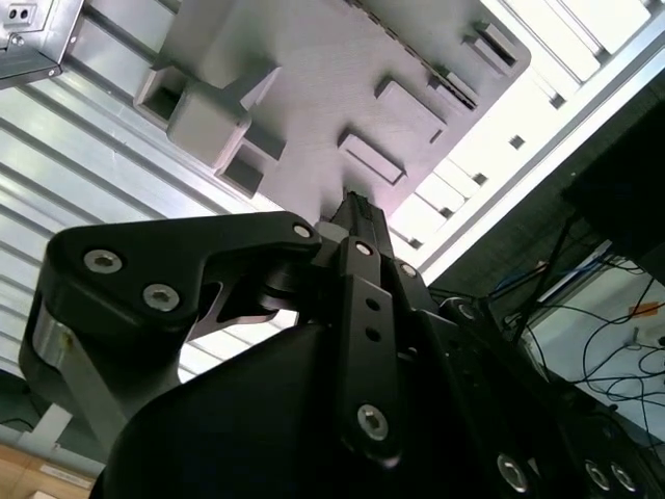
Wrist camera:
- point x=631, y=107 vs point x=457, y=161 nearer: point x=457, y=161
- point x=444, y=186 camera range: 13.7 inches
- point x=355, y=46 depth value: 11.3 inches
